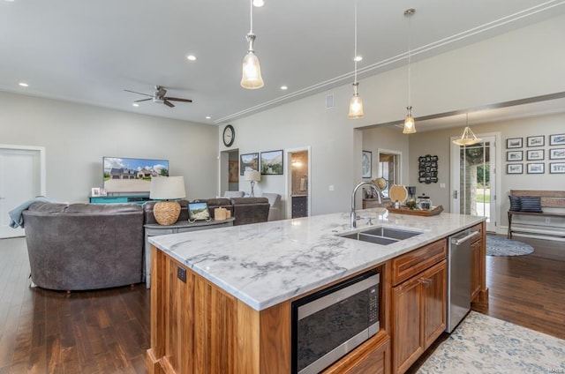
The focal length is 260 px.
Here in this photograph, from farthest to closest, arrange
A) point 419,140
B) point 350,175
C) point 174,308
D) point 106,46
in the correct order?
point 419,140
point 350,175
point 106,46
point 174,308

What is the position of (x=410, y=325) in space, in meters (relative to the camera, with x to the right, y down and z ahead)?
(0.80, 0.87, 1.64)

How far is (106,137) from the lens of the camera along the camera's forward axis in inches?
264

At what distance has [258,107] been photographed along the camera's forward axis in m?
6.65

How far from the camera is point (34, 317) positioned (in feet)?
7.93

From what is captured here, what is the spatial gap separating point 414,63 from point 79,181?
7.51m

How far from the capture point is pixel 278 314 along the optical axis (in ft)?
3.01

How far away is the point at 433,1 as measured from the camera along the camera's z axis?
2.72m

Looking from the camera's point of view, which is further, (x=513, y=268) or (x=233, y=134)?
(x=233, y=134)

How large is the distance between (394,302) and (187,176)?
299 inches

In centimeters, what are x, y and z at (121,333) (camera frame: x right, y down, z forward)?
(-134, 122, 219)

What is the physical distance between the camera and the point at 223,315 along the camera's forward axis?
108 centimetres

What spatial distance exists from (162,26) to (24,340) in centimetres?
340

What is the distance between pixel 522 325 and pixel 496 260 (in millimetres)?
2214

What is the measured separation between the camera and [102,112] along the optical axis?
664cm

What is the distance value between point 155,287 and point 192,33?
313 cm

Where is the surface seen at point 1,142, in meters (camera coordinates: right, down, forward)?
(-5.91, -0.94, 5.54)

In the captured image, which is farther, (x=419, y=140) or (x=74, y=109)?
(x=419, y=140)

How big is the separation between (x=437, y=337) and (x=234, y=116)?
6.92m

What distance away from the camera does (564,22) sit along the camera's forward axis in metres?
2.90

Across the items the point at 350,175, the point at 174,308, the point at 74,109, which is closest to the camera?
the point at 174,308

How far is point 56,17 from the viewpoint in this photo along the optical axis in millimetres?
3025

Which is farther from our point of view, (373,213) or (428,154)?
(428,154)
